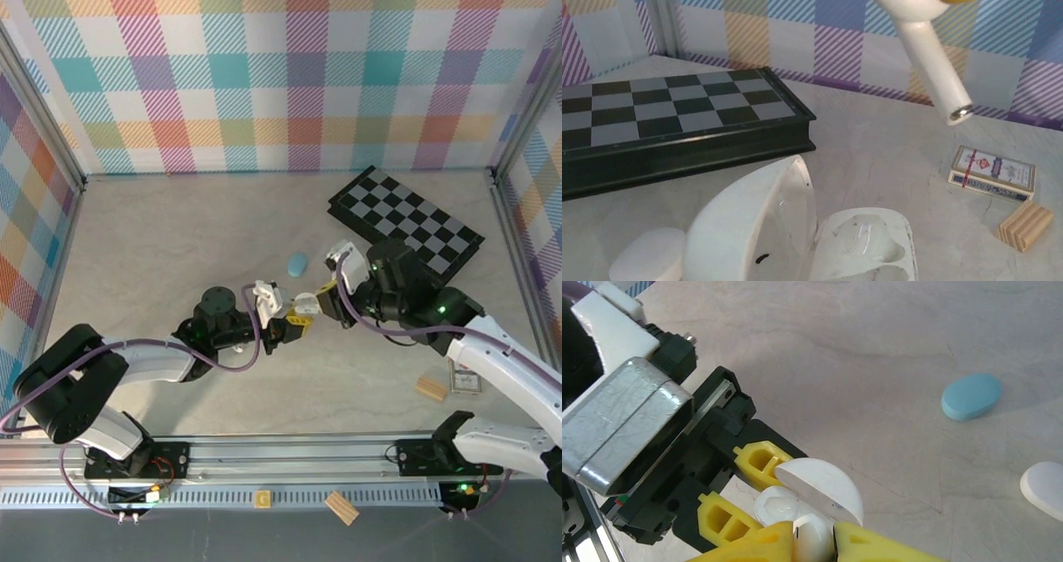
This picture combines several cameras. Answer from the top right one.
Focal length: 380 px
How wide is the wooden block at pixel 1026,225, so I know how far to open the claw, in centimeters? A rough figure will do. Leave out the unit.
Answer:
3
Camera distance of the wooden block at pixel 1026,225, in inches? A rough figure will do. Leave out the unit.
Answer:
14
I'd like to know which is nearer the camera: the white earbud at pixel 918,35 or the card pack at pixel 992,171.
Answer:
white earbud
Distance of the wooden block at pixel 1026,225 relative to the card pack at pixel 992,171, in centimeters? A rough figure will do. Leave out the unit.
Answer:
8
